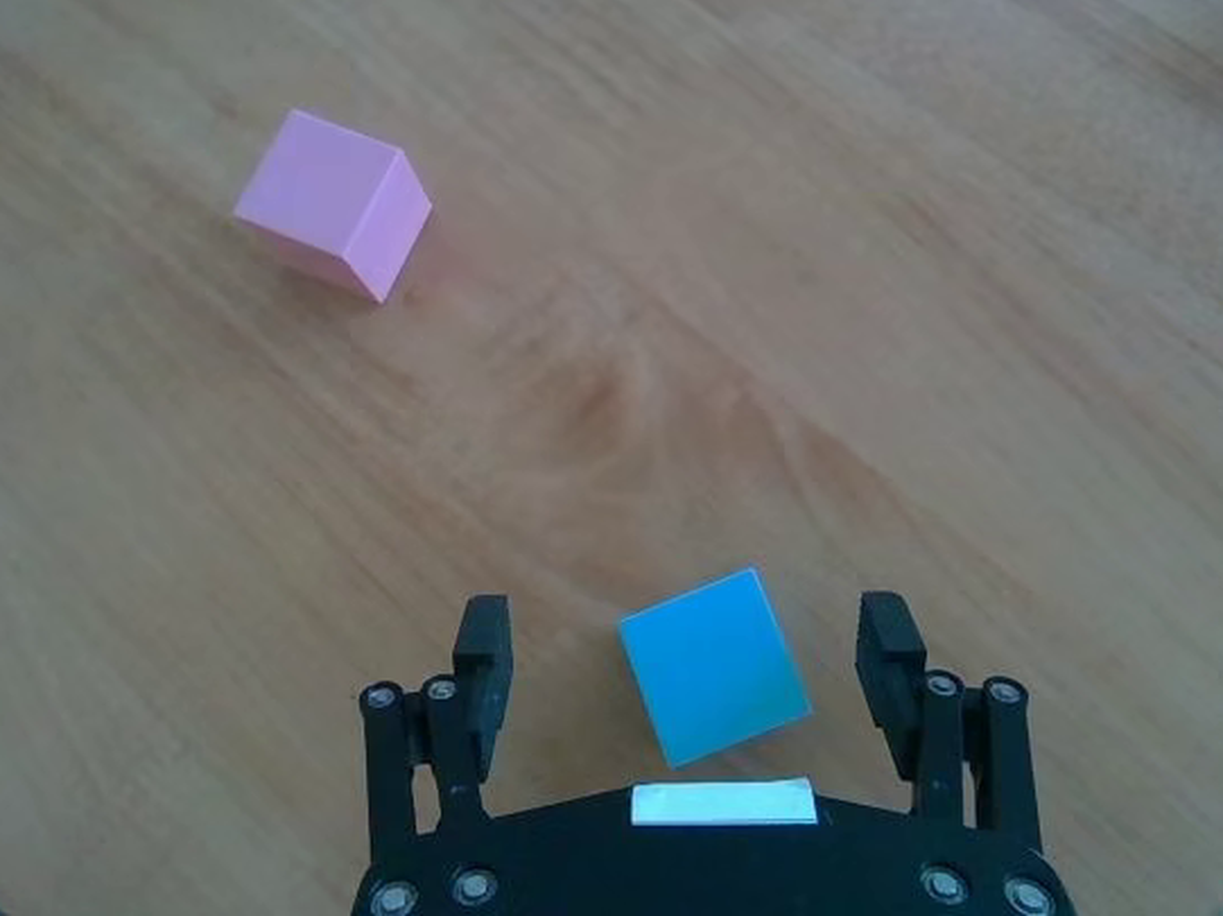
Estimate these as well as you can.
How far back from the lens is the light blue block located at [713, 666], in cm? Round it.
18 centimeters

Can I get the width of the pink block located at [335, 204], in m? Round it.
0.04 meters

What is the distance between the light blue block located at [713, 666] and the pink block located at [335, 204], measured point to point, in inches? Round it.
5 inches

